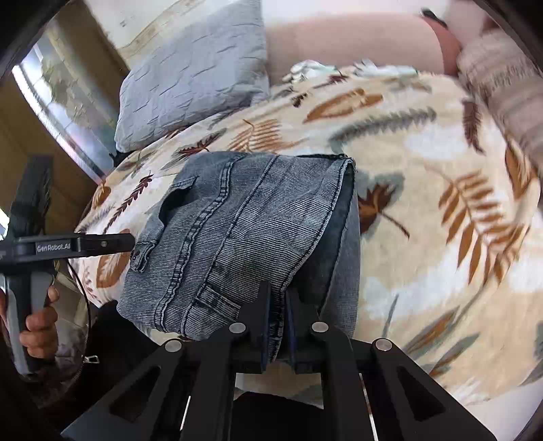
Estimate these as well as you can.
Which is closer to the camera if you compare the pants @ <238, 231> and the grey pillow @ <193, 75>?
pants
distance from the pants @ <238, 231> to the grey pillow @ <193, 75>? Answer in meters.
0.525
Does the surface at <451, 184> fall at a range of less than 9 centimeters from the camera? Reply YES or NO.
NO
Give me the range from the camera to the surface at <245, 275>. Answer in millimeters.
129
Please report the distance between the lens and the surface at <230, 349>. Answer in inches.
2.5
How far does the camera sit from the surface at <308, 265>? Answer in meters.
0.130
